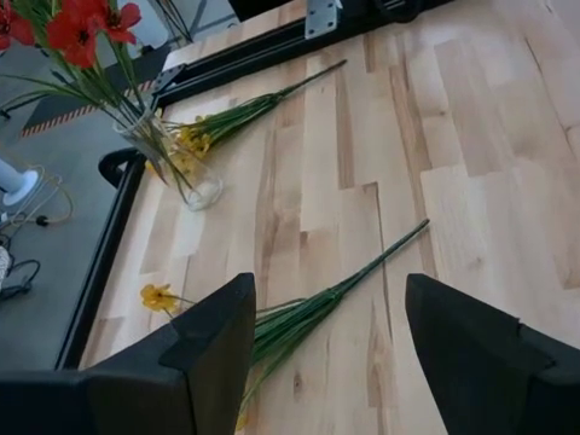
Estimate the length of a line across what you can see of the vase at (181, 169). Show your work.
True size ≈ 15.5 cm
Opposite edges: (124, 112), (214, 202)
Size in pixels = √((214 − 124)² + (202 − 112)²) = 127 px
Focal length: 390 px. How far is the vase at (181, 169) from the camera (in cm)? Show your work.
Distance from the camera = focal length × true size / size in pixels = 390 × 15.5 / 127 = 47.6 cm
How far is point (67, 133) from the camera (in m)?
2.828
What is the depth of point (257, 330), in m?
0.356
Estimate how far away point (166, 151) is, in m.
0.448
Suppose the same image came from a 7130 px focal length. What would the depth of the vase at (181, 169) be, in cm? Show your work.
Distance from the camera = focal length × true size / size in pixels = 7130 × 15.5 / 127 = 870.2 cm
